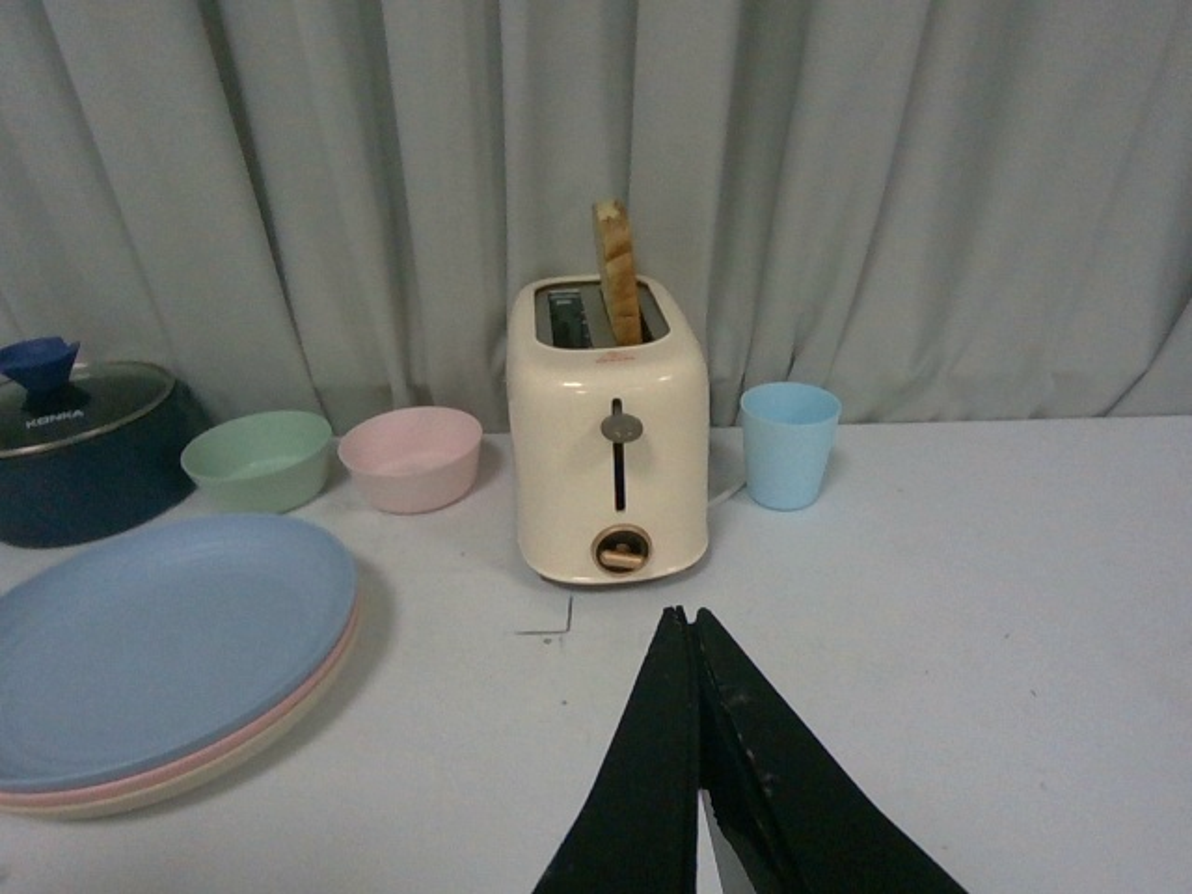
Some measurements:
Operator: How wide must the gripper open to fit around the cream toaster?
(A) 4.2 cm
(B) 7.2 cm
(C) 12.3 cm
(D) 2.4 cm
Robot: C
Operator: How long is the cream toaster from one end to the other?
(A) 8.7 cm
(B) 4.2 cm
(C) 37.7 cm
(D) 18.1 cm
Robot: D
